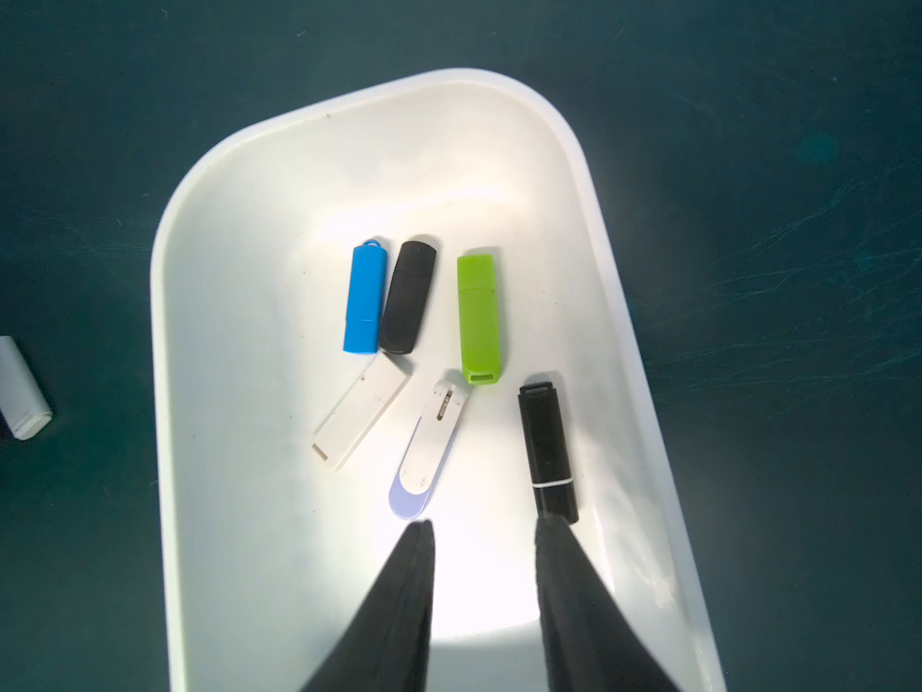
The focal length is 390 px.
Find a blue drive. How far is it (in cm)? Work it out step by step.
Pixel: (371, 258)
Opposite edges: (359, 353), (372, 239)
Size in the image = sqrt((372 - 359)^2 + (353 - 239)^2) = 115 px
Real size: about 5.6 cm
Distance = focal length * real size / size in the image = 390 * 5.6 / 115 = 19.0 cm
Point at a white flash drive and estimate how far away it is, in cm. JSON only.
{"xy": [429, 448], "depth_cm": 19.0}
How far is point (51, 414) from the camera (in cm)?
21.8
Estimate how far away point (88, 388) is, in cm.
21.8
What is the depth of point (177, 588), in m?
0.130
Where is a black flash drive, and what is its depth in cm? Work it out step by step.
Pixel: (414, 270)
Opposite edges: (393, 353), (420, 242)
Size in the image = sqrt((420 - 393)^2 + (353 - 242)^2) = 114 px
Real size: about 5.5 cm
Distance = focal length * real size / size in the image = 390 * 5.5 / 114 = 18.8 cm
